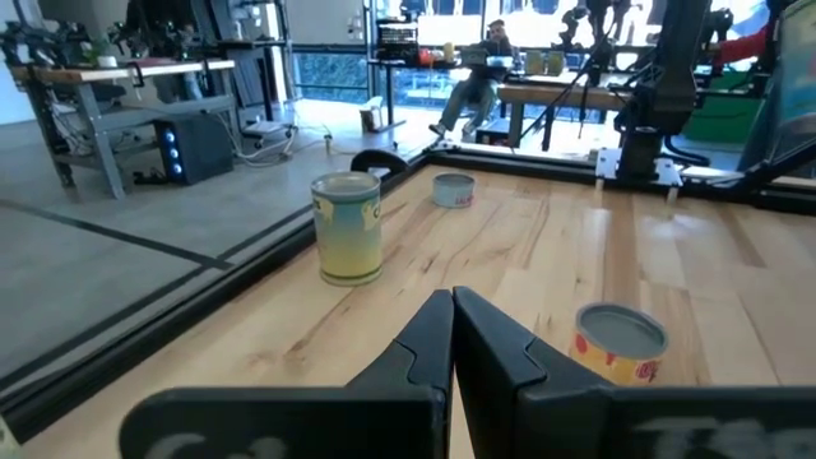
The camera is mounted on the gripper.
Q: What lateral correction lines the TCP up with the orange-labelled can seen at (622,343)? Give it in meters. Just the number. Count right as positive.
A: 0.142
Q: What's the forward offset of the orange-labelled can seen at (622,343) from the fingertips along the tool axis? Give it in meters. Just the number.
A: 0.157
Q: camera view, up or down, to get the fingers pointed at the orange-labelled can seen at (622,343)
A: down
